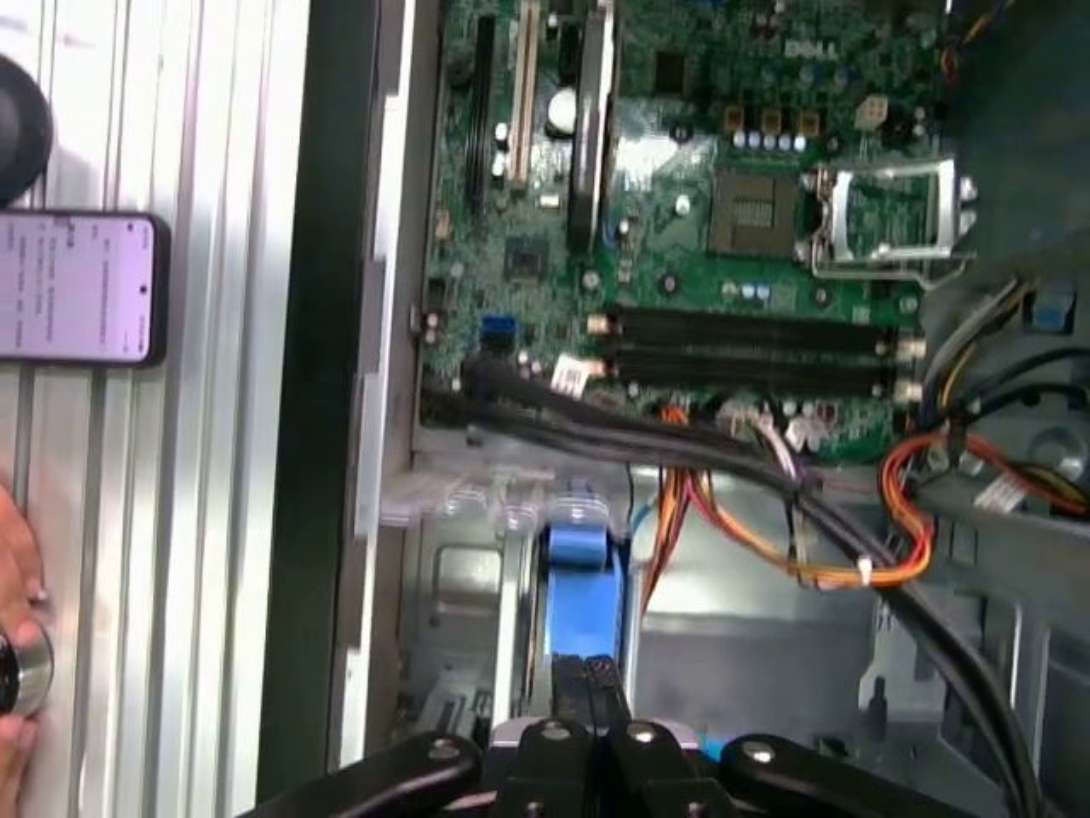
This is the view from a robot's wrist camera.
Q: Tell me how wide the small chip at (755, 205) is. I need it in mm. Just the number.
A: 39
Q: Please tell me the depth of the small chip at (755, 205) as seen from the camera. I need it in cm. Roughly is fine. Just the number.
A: 33
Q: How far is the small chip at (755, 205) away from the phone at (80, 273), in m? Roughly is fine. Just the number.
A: 0.34
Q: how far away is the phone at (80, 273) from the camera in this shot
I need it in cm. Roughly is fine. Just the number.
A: 34
